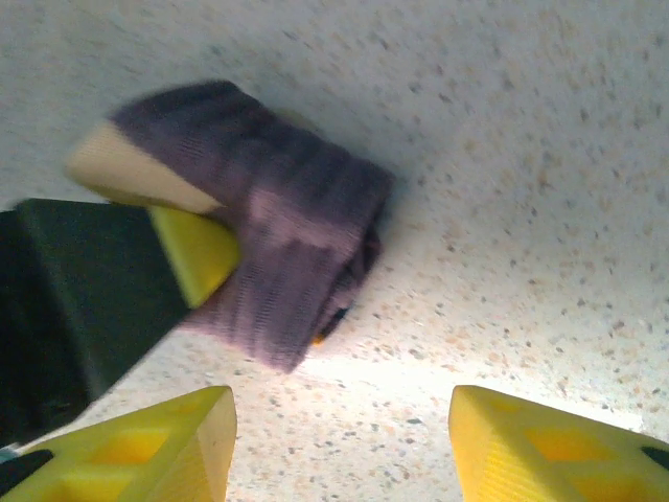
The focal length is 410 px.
Distance of the point at (228, 251) from the lens? In metres, please. No need to be exact.
=> 0.15 m
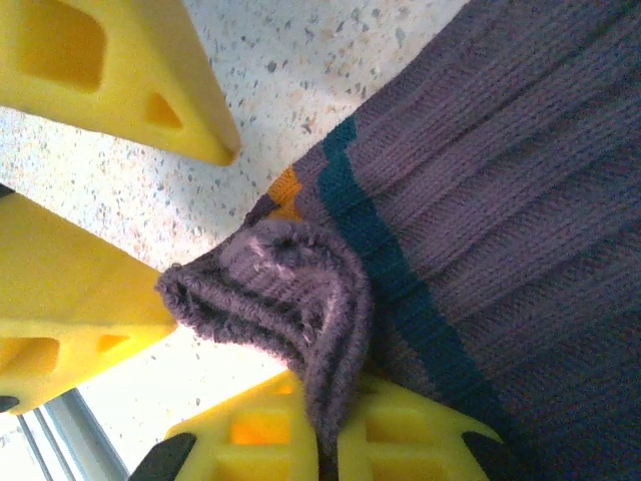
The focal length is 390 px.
Distance of the point at (482, 402) from the lens? In metres, please. No need to be exact.
=> 0.08 m
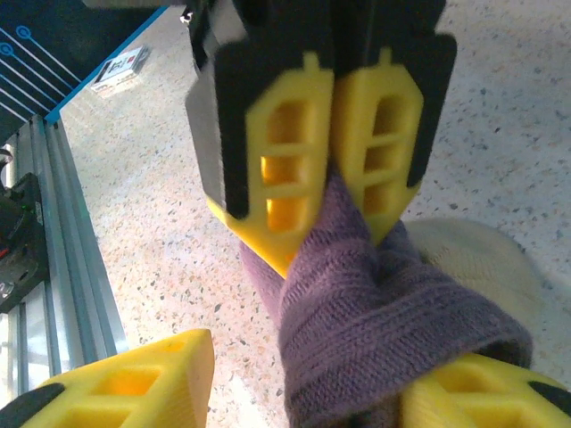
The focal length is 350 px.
Distance of the point at (159, 297) from the lens? In metres, please. No need to be exact.
=> 0.23 m
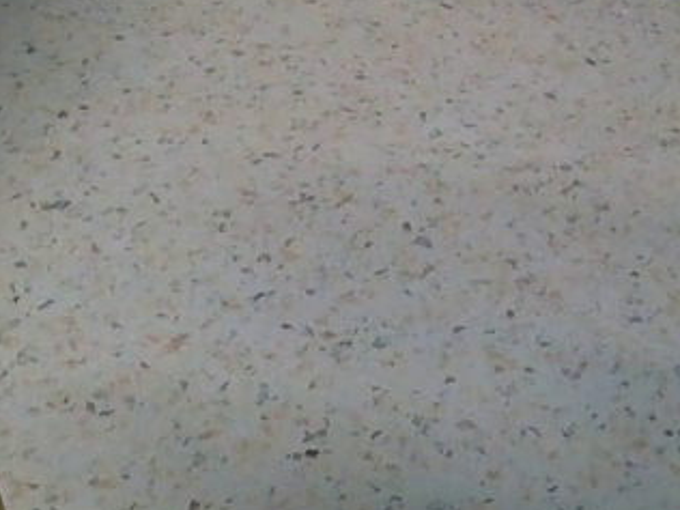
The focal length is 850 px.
Distance of the point at (145, 435) from the lens? In metres, please. No need to be exact.
=> 0.19 m
